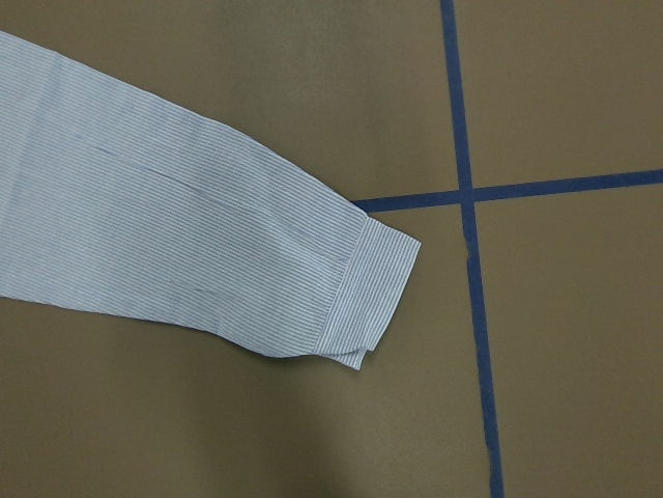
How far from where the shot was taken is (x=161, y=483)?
1.134 feet

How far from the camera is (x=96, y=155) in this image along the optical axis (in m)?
0.348

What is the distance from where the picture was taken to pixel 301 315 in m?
0.345

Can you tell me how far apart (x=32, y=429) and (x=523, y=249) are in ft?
1.245

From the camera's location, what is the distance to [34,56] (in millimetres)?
349

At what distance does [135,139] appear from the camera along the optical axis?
349mm

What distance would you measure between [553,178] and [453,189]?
74mm

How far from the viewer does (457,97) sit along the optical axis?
0.350m

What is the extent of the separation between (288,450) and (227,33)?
306mm

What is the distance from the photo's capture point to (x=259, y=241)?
1.142ft

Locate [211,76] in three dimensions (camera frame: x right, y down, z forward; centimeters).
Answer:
(-8.8, -12.5, 34.9)

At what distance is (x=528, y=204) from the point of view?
1.147 ft

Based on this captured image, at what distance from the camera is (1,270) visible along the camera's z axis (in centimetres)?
34.7

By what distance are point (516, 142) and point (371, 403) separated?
0.217 meters

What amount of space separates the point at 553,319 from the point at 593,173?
4.33 inches

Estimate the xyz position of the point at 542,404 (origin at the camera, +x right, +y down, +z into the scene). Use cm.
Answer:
(15.2, 11.4, 34.8)

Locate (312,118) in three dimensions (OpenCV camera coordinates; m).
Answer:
(-0.015, -0.094, 0.350)

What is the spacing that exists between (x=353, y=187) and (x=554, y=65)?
172 millimetres
